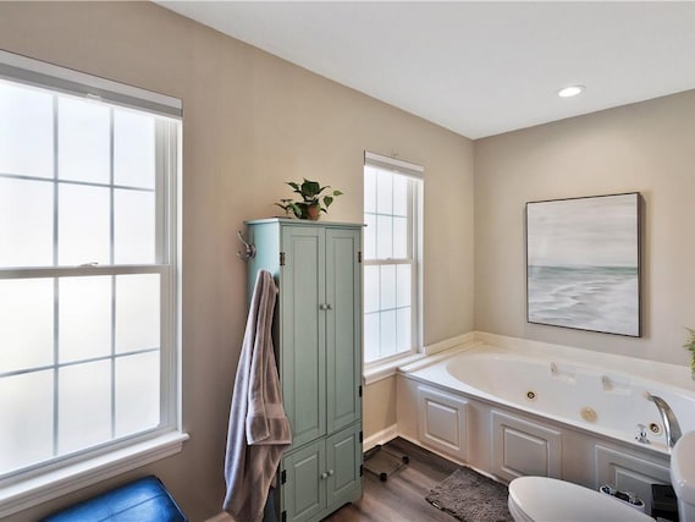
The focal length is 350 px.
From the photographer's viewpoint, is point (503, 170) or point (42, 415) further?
point (503, 170)

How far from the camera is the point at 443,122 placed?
2974mm

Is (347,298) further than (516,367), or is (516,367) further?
(516,367)

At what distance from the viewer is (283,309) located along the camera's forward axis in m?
1.64

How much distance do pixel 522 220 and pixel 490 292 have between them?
2.41 ft

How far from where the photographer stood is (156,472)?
1.55 meters

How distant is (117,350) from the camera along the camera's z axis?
152 cm

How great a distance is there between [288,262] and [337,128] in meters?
1.09

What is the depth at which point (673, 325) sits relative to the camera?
2406 millimetres

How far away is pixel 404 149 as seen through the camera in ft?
8.98

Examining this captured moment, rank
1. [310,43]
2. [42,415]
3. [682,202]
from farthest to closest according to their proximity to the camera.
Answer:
[682,202] → [310,43] → [42,415]

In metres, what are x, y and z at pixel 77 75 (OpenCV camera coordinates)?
(-1.03, -0.71, 1.35)

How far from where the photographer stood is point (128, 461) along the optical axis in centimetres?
146

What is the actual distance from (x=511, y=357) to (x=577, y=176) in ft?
5.19

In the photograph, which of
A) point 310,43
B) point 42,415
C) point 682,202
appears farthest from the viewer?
point 682,202

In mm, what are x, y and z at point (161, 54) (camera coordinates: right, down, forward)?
(-822, -915, 1560)

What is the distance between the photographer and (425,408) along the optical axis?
2.51 m

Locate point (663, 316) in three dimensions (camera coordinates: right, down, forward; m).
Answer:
(2.24, 0.39, 2.44)

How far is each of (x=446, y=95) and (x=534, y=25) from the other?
0.81 m

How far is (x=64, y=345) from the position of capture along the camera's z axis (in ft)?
4.57

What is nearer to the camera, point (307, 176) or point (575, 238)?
point (307, 176)

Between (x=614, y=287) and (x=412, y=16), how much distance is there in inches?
94.4

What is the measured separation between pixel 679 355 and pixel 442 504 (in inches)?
76.7
